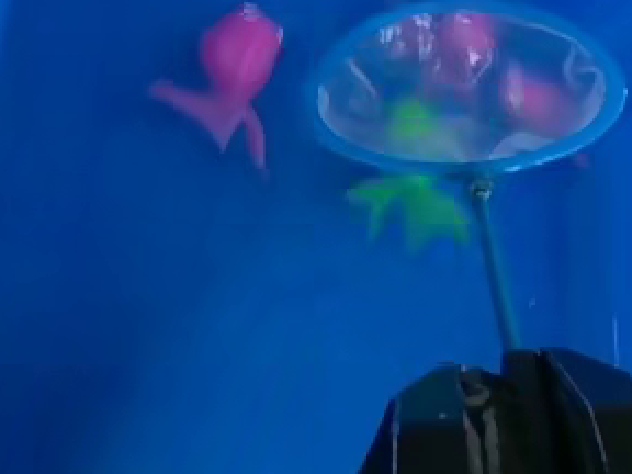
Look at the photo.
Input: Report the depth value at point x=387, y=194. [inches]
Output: 8.8
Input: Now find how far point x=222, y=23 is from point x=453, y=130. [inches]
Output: 2.5
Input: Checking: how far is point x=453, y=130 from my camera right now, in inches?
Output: 8.0
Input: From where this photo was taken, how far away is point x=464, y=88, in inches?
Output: 8.0
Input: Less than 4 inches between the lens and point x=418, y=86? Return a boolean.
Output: false
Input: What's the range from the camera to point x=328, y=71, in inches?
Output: 8.2
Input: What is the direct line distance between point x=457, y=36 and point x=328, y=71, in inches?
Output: 1.2
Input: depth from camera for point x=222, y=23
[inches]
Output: 8.7
